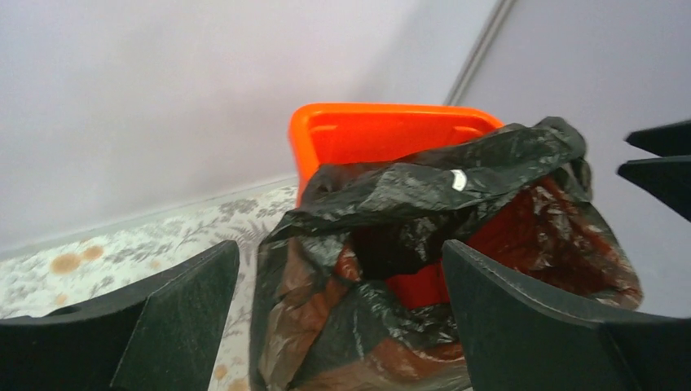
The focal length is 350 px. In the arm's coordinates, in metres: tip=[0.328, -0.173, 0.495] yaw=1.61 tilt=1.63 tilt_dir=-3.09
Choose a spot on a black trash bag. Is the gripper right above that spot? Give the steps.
Black trash bag: pixel (332, 349)
Where the gripper would land: (298, 351)
Gap right in the picture ≈ 0.023 m
Gap up in the picture ≈ 0.001 m
Picture right, in the arm's axes = (cos(yaw), sin(yaw)) = (cos(1.61), sin(1.61)) = (-0.039, 0.999)
Picture up, in the arm's axes = (-sin(yaw), cos(yaw)) = (-0.999, -0.039)
Move = gap right × picture right + gap up × picture up = 0.023 × (-0.039, 0.999) + 0.001 × (-0.999, -0.039) = (-0.002, 0.023) m
New position = tip + move = (0.328, -0.173) + (-0.002, 0.023) = (0.326, -0.150) m
Length of the move = √((-0.002)² + 0.023²) = 0.023 m
Lined up (within 0.02 m)? 0.023 ≥ 0.02, so no
